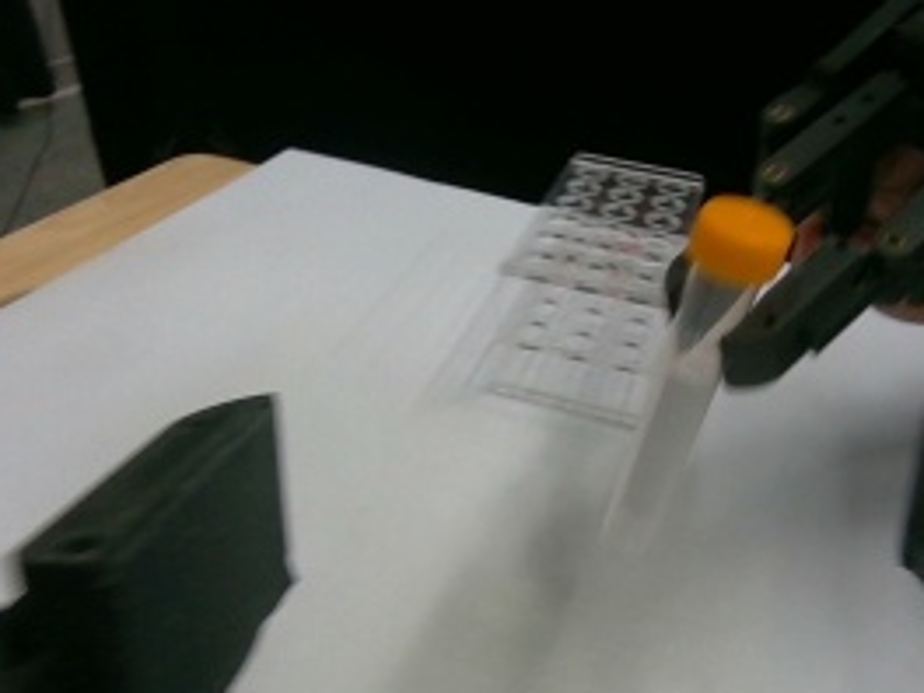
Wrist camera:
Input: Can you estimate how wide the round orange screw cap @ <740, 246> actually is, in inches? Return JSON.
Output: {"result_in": 0.8}
